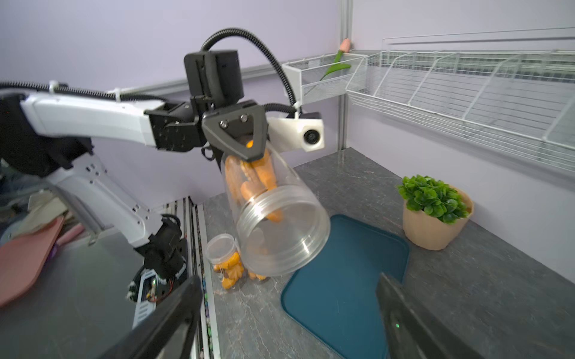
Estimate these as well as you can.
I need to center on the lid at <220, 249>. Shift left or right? Left
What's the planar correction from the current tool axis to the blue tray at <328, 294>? Right: 8.5 cm and down: 33.5 cm
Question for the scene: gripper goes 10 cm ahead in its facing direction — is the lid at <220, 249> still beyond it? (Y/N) Y
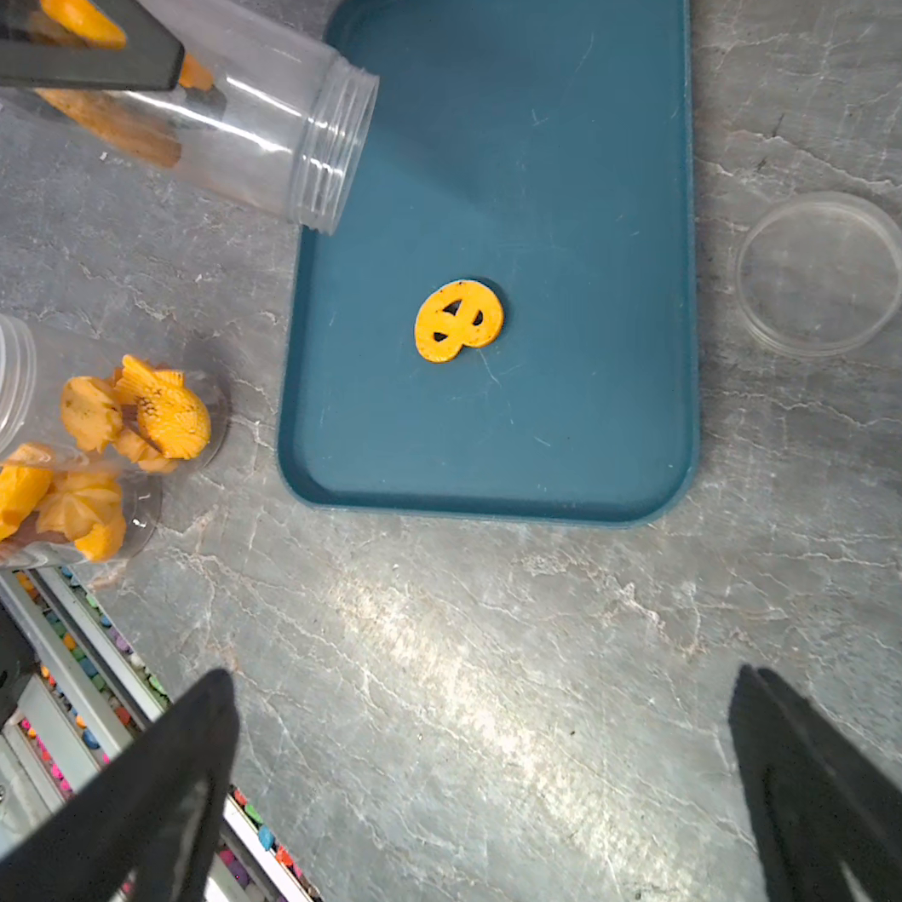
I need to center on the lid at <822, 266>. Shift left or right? Right
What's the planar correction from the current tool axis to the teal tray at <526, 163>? Right: 2.1 cm and up: 4.8 cm
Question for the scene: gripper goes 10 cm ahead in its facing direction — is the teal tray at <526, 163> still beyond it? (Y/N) Y
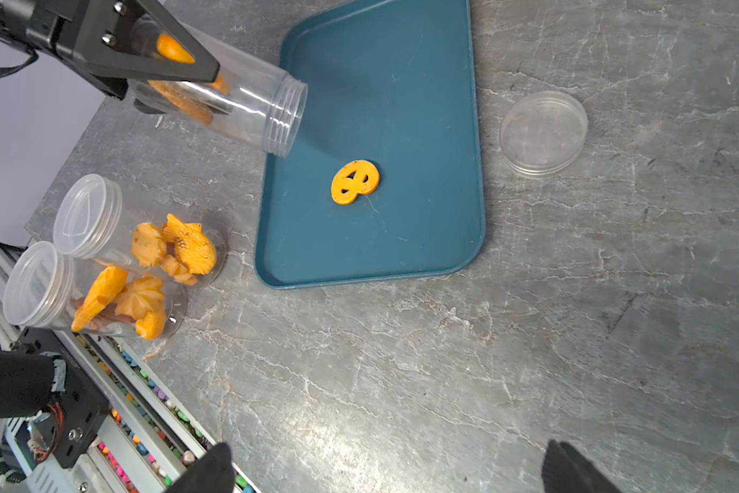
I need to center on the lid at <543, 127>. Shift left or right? Right
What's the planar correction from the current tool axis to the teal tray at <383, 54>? Left: 0.8 cm and up: 10.2 cm
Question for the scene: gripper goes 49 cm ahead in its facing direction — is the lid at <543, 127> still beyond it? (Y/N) N
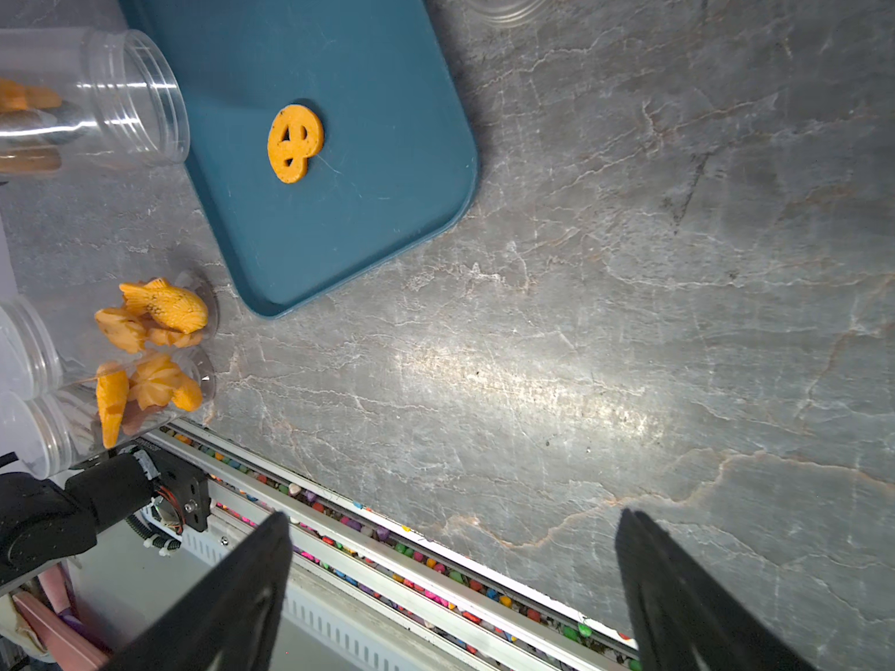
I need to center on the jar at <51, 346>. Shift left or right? Left
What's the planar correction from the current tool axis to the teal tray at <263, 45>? Left: 13.0 cm and up: 12.3 cm
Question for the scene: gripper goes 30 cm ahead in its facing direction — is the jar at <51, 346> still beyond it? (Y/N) N
